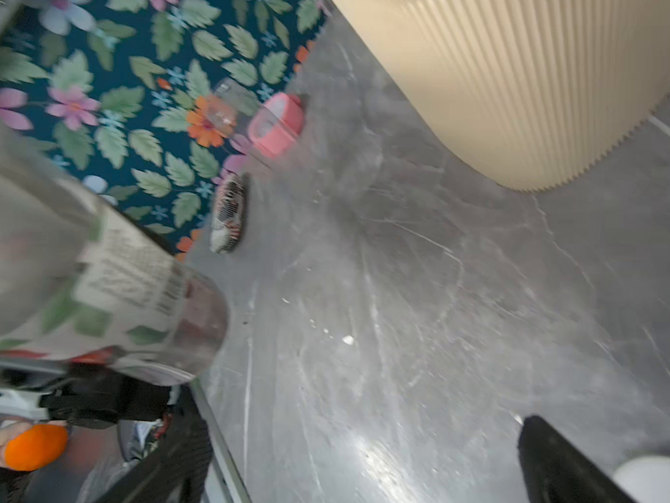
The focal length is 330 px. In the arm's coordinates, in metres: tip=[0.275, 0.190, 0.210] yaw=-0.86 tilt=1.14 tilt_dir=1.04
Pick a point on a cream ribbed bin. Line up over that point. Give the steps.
Cream ribbed bin: at (532, 56)
Going straight down, the gripper lands at: (517, 461)
Offset right in the picture ≈ 0.082 m
Offset up in the picture ≈ 0.172 m
Picture right, in the arm's axes = (cos(yaw), sin(yaw)) = (cos(-0.86), sin(-0.86)) = (0.652, -0.758)
Picture up, in the arm's axes = (-sin(yaw), cos(yaw)) = (0.758, 0.652)
Move = offset right * picture right + offset up * picture up = 0.082 * (0.652, -0.758) + 0.172 * (0.758, 0.652) = (0.184, 0.050) m
New position = tip + move = (0.275, 0.190) + (0.184, 0.050) = (0.459, 0.240) m
Length of the move = sqrt(0.184^2 + 0.050^2) = 0.191 m
Lined up to begin with (within 0.02 m)? 0.191 >= 0.02, so no
